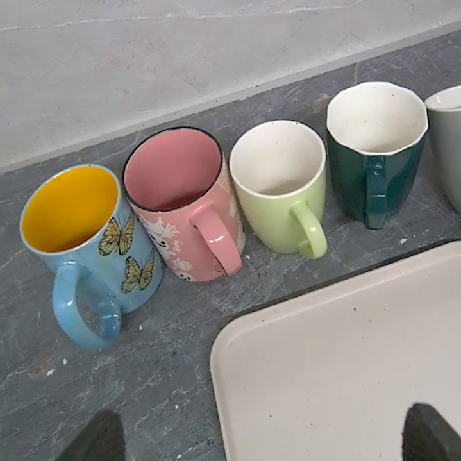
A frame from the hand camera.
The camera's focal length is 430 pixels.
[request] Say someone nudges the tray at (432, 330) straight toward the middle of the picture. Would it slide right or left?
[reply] Left
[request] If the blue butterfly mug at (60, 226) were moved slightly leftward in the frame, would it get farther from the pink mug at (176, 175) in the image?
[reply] Yes
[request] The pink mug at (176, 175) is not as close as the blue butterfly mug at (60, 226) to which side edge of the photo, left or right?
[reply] Left
